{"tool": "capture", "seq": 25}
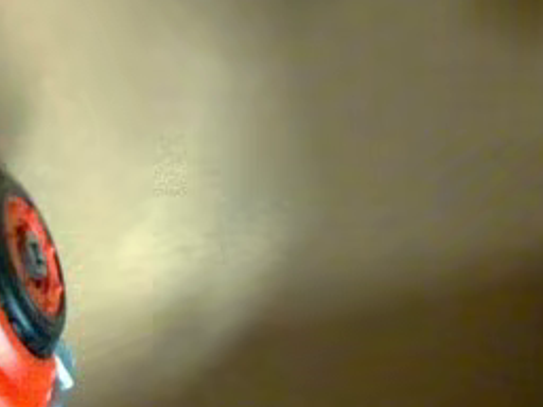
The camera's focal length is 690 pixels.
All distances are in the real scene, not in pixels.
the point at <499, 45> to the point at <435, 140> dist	0.8 in
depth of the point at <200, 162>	5.3 in
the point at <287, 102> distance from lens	5.2 in
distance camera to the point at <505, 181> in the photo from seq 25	5.9 in
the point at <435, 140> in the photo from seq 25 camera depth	5.6 in
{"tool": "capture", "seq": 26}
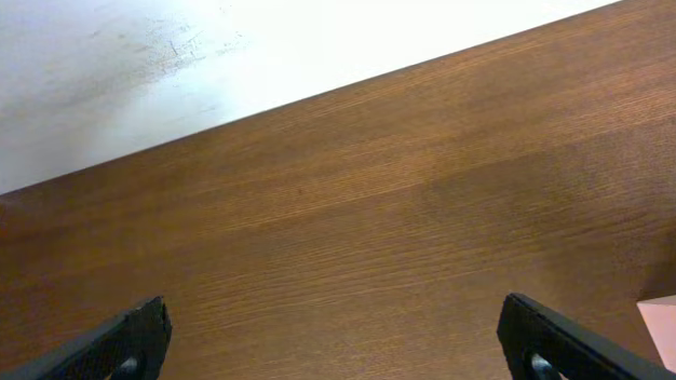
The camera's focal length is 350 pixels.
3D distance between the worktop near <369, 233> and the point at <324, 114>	6.3 in
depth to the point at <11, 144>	16.8 in
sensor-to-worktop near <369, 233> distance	15.3 in
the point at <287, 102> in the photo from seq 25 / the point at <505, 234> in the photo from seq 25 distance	2.3 in
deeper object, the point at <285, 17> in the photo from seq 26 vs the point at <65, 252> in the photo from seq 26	the point at <65, 252> in the photo from seq 26
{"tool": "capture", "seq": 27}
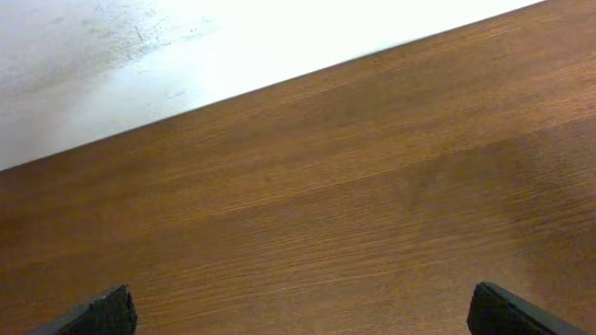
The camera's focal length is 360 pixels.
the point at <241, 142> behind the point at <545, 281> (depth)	4.7 in
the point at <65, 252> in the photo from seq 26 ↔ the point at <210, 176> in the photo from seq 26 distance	9.0 in
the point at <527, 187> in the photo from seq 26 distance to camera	14.4 in
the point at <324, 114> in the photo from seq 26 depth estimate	17.3 in
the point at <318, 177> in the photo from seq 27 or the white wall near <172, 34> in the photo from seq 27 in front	the white wall near <172, 34> in the photo from seq 27
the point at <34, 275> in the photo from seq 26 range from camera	18.5 in
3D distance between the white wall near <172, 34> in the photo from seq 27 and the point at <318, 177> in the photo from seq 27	8.3 in
